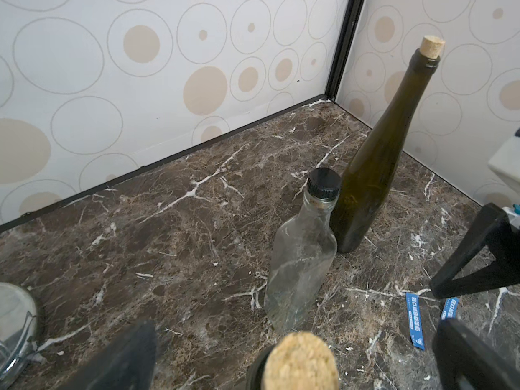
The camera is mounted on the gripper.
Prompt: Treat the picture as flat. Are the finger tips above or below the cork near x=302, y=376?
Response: The finger tips appear above the cork near x=302, y=376 in the picture.

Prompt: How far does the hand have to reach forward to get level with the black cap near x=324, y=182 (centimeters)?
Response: Roughly 14.1 cm.

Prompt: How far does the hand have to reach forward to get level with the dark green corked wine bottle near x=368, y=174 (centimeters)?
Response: Roughly 28.4 cm.

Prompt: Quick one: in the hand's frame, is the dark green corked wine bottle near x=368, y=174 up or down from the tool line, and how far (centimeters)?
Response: Go 8.7 cm down.

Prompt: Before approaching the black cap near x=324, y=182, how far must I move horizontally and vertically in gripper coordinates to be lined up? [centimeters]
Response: Go 2.5 cm to the right and 2.2 cm down.

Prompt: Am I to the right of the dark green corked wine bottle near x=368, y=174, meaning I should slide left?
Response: No.

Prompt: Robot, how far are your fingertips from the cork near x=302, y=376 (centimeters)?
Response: Something like 1.6 cm.

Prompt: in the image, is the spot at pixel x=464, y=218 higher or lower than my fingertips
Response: The spot at pixel x=464, y=218 is higher in the image.

